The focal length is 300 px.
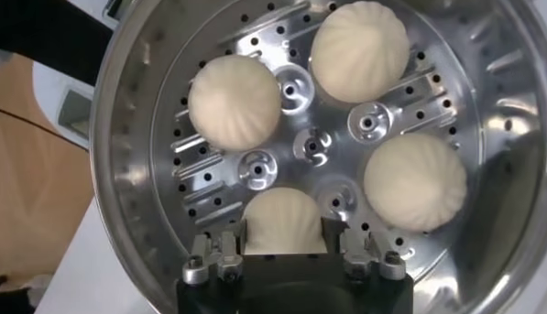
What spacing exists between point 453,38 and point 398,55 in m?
0.07

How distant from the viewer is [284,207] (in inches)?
9.14

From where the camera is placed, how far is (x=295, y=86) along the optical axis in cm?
26.3

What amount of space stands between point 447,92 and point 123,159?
26.6 centimetres

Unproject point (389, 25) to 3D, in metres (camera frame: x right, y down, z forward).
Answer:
(0.084, -0.095, 0.217)

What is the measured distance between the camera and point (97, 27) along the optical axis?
2.579 ft

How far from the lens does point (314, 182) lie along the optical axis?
257 millimetres

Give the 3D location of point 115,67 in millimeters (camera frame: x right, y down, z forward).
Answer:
(-106, -60, 204)

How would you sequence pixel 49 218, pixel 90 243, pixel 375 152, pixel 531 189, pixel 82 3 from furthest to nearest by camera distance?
pixel 49 218, pixel 82 3, pixel 90 243, pixel 375 152, pixel 531 189

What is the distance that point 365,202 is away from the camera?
0.824 ft

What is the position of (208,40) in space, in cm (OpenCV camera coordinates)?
(-5.6, -10.1, 26.5)

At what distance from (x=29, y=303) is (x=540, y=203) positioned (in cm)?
141.5

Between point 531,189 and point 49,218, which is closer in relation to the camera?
point 531,189

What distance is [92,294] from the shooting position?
421 millimetres

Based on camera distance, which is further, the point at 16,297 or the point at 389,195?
the point at 16,297

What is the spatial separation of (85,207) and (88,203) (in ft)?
0.07

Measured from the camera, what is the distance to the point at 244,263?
155 mm

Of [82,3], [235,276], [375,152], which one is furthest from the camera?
[82,3]

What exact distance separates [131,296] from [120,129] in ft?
1.00

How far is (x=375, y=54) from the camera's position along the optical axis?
21.4cm

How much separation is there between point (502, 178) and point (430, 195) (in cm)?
6.4

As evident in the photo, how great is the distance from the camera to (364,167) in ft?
0.83

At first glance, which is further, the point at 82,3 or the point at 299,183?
the point at 82,3
